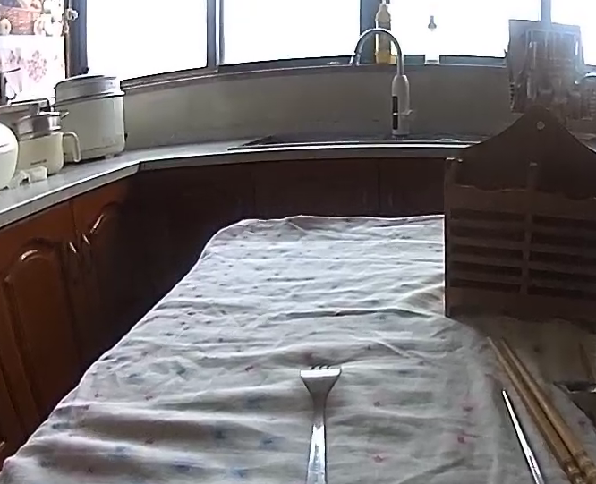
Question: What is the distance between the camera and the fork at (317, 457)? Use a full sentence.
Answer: Relative to the camera, the fork at (317, 457) sits at a depth of 11.6 in.

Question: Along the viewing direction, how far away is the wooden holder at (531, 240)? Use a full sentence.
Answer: The camera is separated from the wooden holder at (531, 240) by 16.9 in.

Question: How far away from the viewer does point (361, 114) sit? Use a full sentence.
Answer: The camera sees point (361, 114) at a depth of 79.2 in.

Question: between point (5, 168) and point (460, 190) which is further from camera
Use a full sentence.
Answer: As for point (5, 168) and point (460, 190), the farther away is point (5, 168).

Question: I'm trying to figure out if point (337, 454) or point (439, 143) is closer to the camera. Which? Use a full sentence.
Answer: Checking point (337, 454) against point (439, 143), the one with less depth is point (337, 454).

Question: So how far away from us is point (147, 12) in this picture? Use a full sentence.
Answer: The camera is separated from point (147, 12) by 89.3 in.

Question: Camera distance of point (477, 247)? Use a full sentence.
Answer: Relative to the camera, point (477, 247) sits at a depth of 17.7 in.

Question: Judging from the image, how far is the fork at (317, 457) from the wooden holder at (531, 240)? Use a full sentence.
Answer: The straight-line distance between the fork at (317, 457) and the wooden holder at (531, 240) is 10.2 in.

